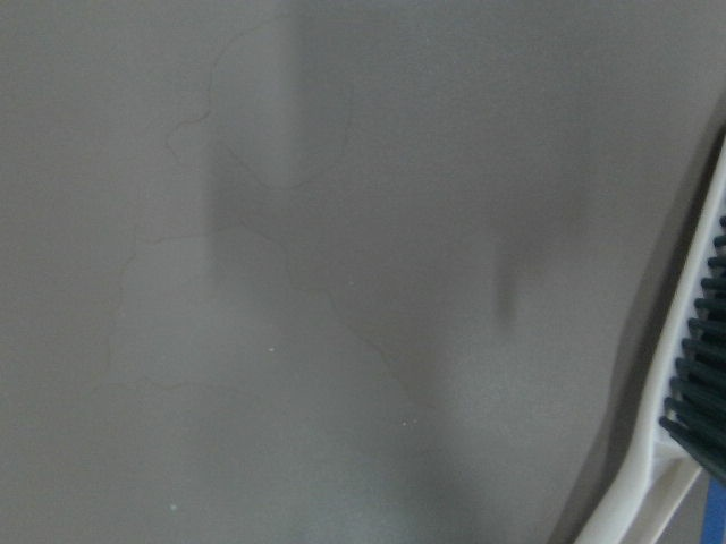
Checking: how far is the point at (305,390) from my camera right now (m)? It's roughly 0.242 metres from the lens.
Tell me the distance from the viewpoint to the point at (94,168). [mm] 231 millimetres or so.
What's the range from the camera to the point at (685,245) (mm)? 217 millimetres or so.
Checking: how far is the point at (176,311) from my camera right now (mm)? 240 millimetres, roughly.
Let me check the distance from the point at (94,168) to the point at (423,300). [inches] The distance is about 6.1 inches.
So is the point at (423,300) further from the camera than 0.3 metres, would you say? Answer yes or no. no
